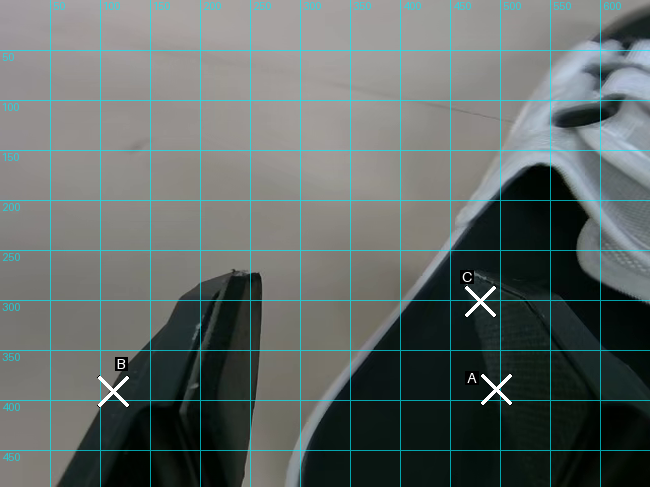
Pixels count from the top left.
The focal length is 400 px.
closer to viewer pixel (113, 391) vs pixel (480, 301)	Pixel (113, 391)
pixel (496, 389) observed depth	87 mm
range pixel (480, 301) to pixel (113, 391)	78 mm
